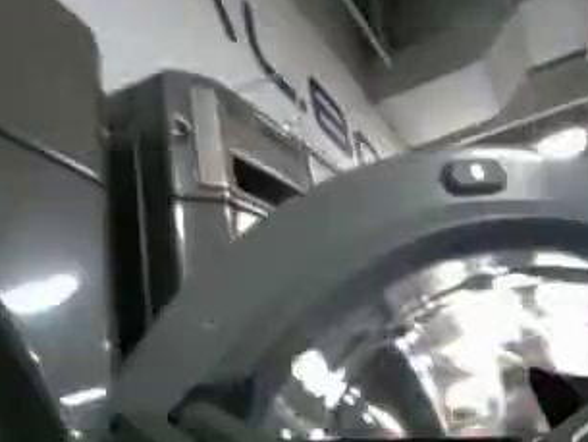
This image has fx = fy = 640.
Between the point at x=444, y=58 and the point at x=155, y=12, what's the distance, in feet?

11ft

Does the camera see the point at x=257, y=82 from a shorter distance than the point at x=444, y=58? (yes/no)

yes

Next, the distance between the point at x=257, y=82 and the point at x=540, y=56. Use feet.

12ft

Give an estimate of the distance between the point at x=122, y=26 and the point at x=324, y=126. Use feet.

6ft

Which sits closer to the camera, the point at x=155, y=12 or the point at x=540, y=56, in this frame?

the point at x=155, y=12

Who's closer to the camera, the point at x=579, y=16 or the point at x=324, y=126?

the point at x=324, y=126

